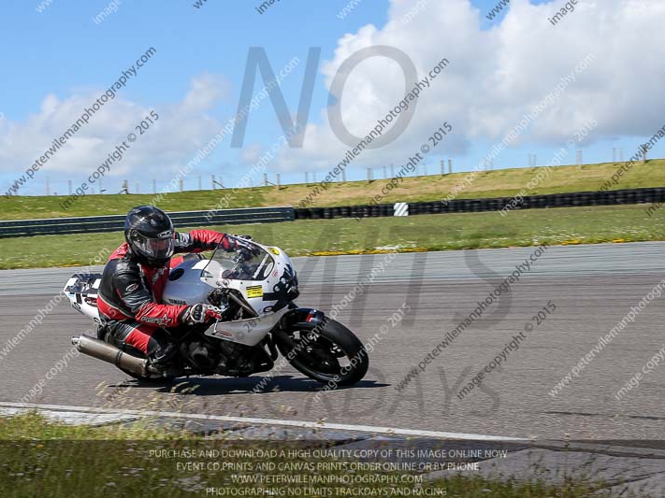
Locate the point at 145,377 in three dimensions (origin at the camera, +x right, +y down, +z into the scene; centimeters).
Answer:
(-156, 108, 1498)

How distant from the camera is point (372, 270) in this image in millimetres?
34377

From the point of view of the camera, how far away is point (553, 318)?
2116 cm

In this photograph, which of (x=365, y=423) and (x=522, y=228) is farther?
(x=522, y=228)

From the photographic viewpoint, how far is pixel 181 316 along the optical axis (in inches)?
554

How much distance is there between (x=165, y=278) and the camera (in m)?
14.8

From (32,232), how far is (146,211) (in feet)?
163

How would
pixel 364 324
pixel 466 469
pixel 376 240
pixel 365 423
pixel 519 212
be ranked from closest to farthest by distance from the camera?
pixel 466 469 → pixel 365 423 → pixel 364 324 → pixel 376 240 → pixel 519 212

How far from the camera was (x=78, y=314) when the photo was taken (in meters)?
25.7

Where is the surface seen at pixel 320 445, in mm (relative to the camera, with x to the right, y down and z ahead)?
(-72, 1164, 10633)

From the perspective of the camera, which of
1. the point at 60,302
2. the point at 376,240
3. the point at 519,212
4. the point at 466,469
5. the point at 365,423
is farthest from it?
the point at 519,212

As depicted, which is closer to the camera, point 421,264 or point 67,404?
point 67,404

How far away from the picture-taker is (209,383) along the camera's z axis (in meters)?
15.7

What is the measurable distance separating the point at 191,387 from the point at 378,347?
374cm

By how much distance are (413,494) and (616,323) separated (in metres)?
12.0

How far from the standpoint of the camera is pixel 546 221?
55.6 meters

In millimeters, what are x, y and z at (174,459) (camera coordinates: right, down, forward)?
(-860, 1145, 9764)

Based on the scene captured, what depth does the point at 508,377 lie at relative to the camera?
14.9 metres

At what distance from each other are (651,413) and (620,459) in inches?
100

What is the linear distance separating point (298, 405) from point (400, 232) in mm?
39285

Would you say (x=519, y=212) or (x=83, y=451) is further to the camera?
(x=519, y=212)

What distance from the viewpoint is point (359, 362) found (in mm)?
14149

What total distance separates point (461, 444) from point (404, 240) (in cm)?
3736
